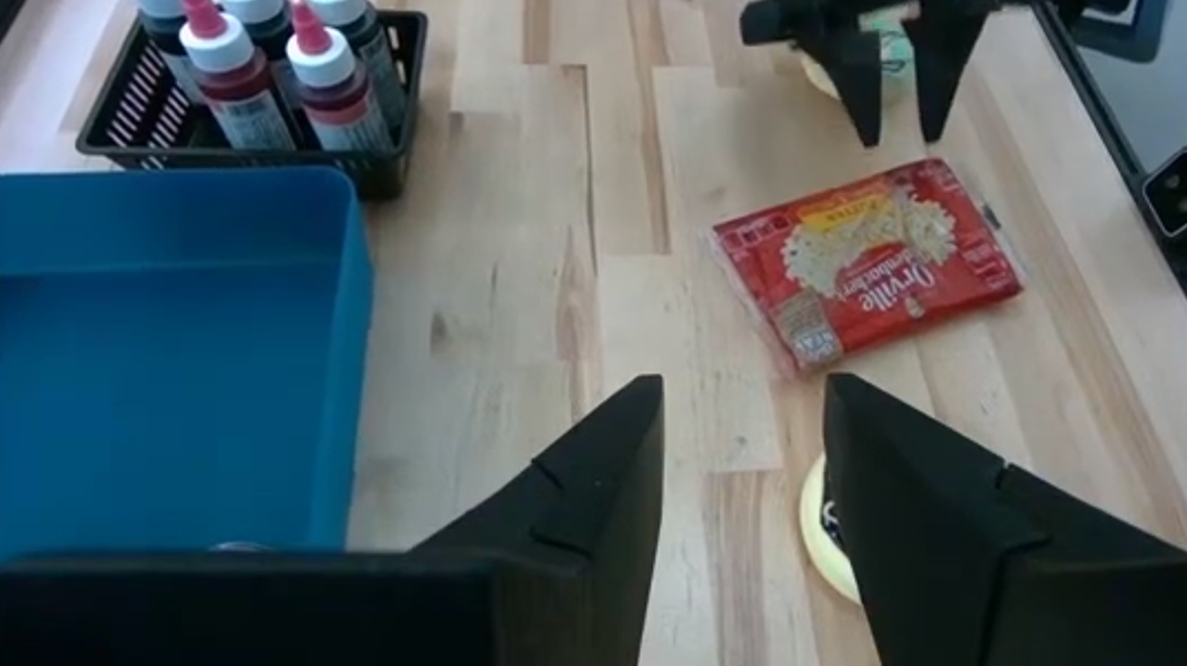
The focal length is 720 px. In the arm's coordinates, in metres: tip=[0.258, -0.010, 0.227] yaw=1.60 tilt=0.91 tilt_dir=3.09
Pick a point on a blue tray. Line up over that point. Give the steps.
Blue tray: pixel (173, 282)
Where the gripper would land: (649, 608)
Error right in the image ≈ -0.253 m
Error up in the image ≈ 0.150 m
Image right, in the arm's axes = (cos(yaw), sin(yaw)) = (cos(1.60), sin(1.60)) = (-0.029, 1.000)
Image up, in the arm's axes = (-sin(yaw), cos(yaw)) = (-1.000, -0.029)
Move = error right · image right + error up · image up = -0.253 · (-0.029, 1.000) + 0.150 · (-1.000, -0.029) = (-0.143, -0.257) m
New position = tip + move = (0.258, -0.010) + (-0.143, -0.257) = (0.115, -0.267) m
Length of the move = √((-0.143)² + (-0.257)²) = 0.294 m
Lined up before the move (within 0.02 m)? 0.294 ≥ 0.02, so no
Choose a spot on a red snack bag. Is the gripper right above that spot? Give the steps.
Red snack bag: pixel (871, 257)
Where the gripper would land: (649, 608)
Error right in the image ≈ 0.120 m
Error up in the image ≈ 0.183 m
Image right, in the arm's axes = (cos(yaw), sin(yaw)) = (cos(1.60), sin(1.60)) = (-0.029, 1.000)
Image up, in the arm's axes = (-sin(yaw), cos(yaw)) = (-1.000, -0.029)
Move = error right · image right + error up · image up = 0.120 · (-0.029, 1.000) + 0.183 · (-1.000, -0.029) = (-0.186, 0.115) m
New position = tip + move = (0.258, -0.010) + (-0.186, 0.115) = (0.072, 0.105) m
Length of the move = √((-0.186)² + 0.115²) = 0.219 m
Lined up (within 0.02 m)? 0.219 ≥ 0.02, so no
